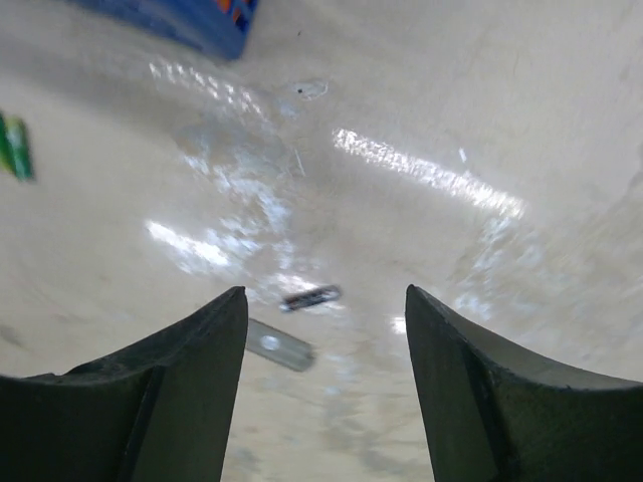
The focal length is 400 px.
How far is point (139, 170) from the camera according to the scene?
28.7cm

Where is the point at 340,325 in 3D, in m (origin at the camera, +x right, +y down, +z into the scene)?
(0.008, 0.059, 0.298)

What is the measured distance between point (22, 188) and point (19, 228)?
0.031m

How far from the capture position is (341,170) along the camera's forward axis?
0.920ft

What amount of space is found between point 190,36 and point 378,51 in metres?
0.123

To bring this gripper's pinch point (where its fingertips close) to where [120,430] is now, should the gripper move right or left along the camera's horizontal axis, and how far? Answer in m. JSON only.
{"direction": "left", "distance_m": 0.030}

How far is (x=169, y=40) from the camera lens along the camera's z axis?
0.272 m

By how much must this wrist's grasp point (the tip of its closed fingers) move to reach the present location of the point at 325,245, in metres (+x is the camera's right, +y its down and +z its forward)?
(-0.002, -0.019, 0.140)

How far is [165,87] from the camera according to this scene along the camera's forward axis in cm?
27.7

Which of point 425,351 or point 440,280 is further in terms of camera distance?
point 440,280

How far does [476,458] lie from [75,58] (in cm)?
33.8

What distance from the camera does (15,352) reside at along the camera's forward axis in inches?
12.34

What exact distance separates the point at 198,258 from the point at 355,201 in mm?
124

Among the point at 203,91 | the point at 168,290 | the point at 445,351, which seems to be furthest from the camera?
the point at 168,290

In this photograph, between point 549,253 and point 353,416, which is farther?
point 353,416

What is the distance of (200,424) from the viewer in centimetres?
9.4

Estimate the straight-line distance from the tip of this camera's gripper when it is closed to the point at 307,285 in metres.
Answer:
0.146

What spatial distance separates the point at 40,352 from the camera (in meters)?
0.312

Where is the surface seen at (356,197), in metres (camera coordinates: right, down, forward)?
(0.019, -0.036, 0.283)

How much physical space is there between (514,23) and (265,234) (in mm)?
223

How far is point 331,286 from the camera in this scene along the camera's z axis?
29.4cm

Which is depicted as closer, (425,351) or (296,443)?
(425,351)

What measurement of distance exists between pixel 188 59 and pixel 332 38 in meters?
0.101

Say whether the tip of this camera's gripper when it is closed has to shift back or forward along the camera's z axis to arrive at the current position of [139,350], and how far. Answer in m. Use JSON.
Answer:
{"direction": "back", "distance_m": 0.064}

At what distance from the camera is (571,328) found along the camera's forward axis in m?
0.290

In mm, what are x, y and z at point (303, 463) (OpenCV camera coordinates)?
(-21, 175, 317)

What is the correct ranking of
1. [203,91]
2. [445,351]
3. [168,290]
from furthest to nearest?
[168,290], [203,91], [445,351]
